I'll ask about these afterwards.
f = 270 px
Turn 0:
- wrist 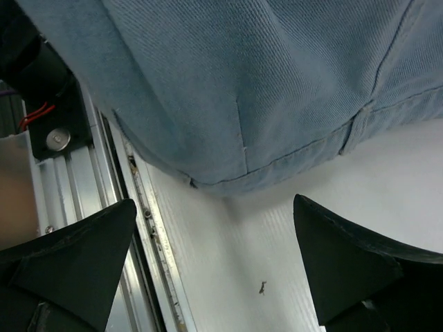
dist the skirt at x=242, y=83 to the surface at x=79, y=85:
11.8 inches
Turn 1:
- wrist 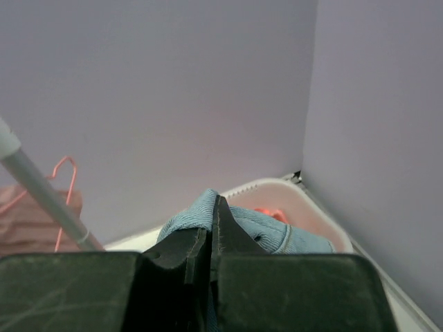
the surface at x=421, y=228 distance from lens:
21.1 inches
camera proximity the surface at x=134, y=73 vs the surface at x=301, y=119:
the surface at x=134, y=73
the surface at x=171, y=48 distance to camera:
20.2 inches
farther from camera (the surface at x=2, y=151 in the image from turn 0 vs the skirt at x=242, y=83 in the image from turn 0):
the surface at x=2, y=151 in the image from turn 0
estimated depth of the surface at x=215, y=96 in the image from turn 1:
23.9 inches
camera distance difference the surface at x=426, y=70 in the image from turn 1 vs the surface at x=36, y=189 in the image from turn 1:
7.2 inches
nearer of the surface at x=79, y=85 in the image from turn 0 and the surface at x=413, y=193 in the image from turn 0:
the surface at x=413, y=193 in the image from turn 0
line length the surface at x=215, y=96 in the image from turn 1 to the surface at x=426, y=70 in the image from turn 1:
15.2 inches
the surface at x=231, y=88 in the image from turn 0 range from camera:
5.0 inches
